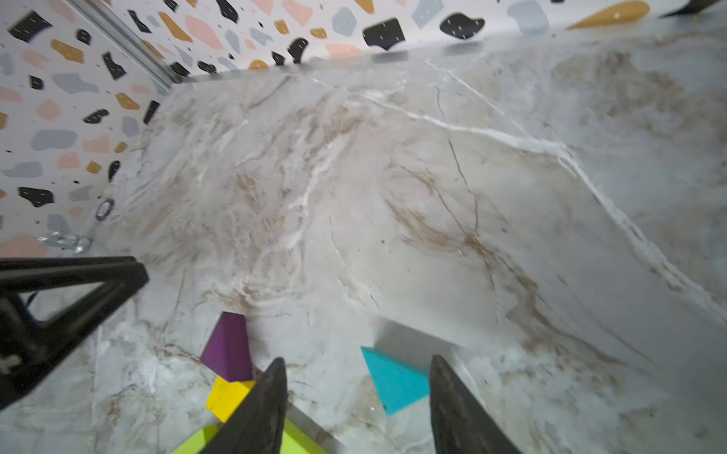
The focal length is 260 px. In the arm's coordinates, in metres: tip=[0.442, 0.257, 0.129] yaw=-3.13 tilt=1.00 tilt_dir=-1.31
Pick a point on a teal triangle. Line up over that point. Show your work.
Teal triangle: at (400, 382)
Where the gripper would land: (405, 371)
Offset right in the image: about -0.004 m
Offset up in the image: about -0.006 m
Image right, in the arm's axes = (cos(yaw), sin(yaw)) = (cos(-3.13), sin(-3.13)) = (-1.000, -0.012)
Image up, in the arm's axes = (-sin(yaw), cos(yaw)) = (0.012, -1.000)
Move = offset right * image right + offset up * image up = -0.004 * (-1.000, -0.012) + (-0.006) * (0.012, -1.000) = (0.004, 0.006) m
Target = tip + move = (0.442, 0.257) + (0.004, 0.006) = (0.446, 0.263) m
Length of the move = sqrt(0.004^2 + 0.006^2) = 0.007 m
Lined up before the move (within 0.02 m)? 0.007 < 0.02, so yes
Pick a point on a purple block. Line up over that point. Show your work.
Purple block: at (225, 355)
Where the gripper would land: (405, 371)
Offset right in the image: about -0.152 m
Offset up in the image: about 0.011 m
Image right, in the arm's axes = (cos(yaw), sin(yaw)) = (cos(-3.13), sin(-3.13)) = (-1.000, -0.012)
Image up, in the arm's axes = (-sin(yaw), cos(yaw)) = (0.012, -1.000)
Move = offset right * image right + offset up * image up = -0.152 * (-1.000, -0.012) + 0.011 * (0.012, -1.000) = (0.152, -0.009) m
Target = tip + move = (0.442, 0.257) + (0.152, -0.009) = (0.594, 0.248) m
Length of the move = sqrt(0.152^2 + (-0.009)^2) = 0.152 m
Lined up before the move (within 0.02 m)? 0.152 >= 0.02, so no
